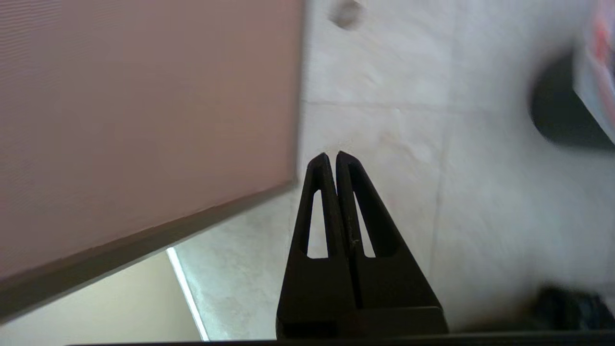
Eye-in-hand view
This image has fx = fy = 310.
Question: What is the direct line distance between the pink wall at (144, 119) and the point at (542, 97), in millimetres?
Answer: Straight line: 617 mm.

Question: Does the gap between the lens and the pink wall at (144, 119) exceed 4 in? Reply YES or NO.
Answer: YES.

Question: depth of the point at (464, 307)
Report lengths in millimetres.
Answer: Close to 640 mm.

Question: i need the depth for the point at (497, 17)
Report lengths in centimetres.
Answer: Somewhere near 58.3 cm.

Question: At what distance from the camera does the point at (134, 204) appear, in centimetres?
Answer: Looks like 24.4 cm.

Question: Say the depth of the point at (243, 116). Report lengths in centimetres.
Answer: I'd estimate 43.1 cm.

